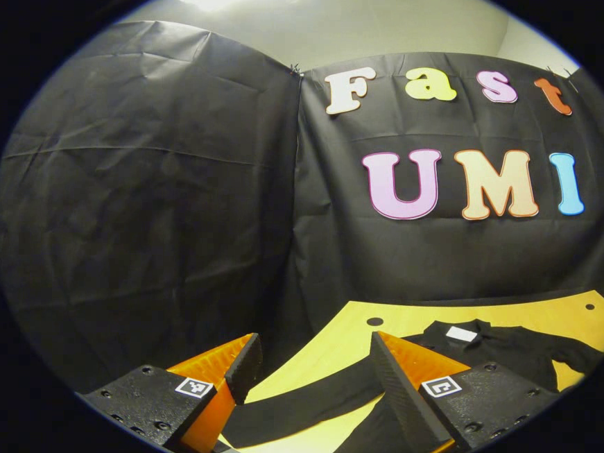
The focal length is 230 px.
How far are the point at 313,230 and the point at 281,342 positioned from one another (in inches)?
24.25

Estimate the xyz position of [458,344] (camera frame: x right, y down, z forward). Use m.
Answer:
(0.324, 0.284, 0.311)

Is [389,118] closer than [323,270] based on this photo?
Yes

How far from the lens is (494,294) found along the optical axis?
55.4 centimetres

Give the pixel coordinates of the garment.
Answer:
(498, 352)

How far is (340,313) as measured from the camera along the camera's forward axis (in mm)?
627

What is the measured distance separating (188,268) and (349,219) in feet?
2.096

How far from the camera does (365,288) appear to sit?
2.830ft

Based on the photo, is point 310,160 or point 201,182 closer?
point 201,182

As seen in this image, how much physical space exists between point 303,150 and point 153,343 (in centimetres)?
106.4

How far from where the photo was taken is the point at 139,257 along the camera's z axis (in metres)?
0.390

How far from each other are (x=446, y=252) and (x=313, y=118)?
0.941m

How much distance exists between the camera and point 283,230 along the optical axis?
3.132 ft

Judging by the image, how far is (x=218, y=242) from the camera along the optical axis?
1.979 feet

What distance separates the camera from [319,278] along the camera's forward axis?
39.90 inches

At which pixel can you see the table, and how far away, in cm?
[353, 338], 48.0 cm

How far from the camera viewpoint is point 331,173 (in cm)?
93.7

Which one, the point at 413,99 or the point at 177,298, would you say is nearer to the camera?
the point at 177,298

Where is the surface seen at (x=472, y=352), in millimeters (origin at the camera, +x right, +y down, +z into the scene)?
(328, 282, 262)
